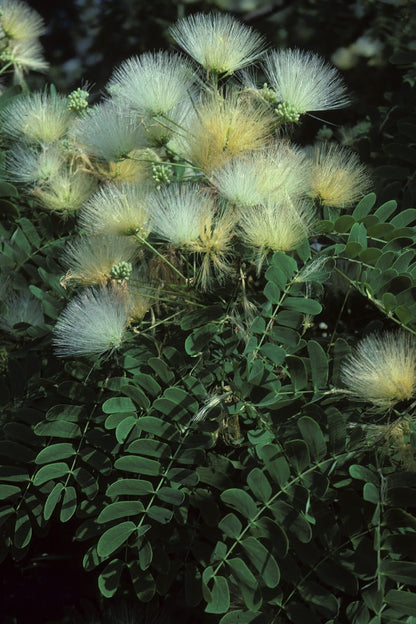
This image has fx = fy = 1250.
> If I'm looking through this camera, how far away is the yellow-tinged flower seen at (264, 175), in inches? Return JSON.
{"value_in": 31.3}
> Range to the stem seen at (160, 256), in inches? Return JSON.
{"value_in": 32.0}
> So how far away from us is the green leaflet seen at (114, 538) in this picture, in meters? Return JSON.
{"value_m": 0.756}
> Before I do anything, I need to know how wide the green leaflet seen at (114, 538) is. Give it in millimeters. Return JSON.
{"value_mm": 13}
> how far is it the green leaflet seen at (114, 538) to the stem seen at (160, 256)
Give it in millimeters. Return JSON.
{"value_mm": 184}
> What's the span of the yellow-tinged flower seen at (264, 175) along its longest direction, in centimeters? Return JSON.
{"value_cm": 6.0}
